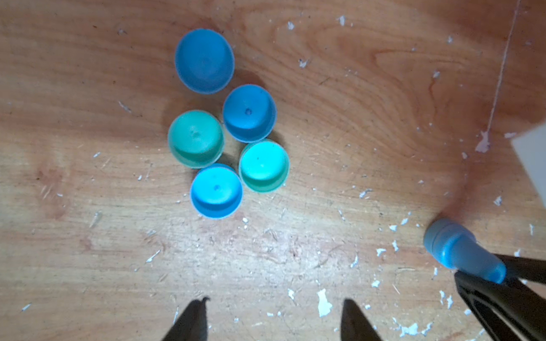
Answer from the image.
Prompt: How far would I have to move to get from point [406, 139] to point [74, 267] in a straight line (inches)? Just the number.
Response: 7.6

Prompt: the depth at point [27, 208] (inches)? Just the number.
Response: 5.3

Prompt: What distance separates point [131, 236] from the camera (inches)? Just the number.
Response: 5.9

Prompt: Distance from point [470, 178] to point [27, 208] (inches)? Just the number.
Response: 9.9

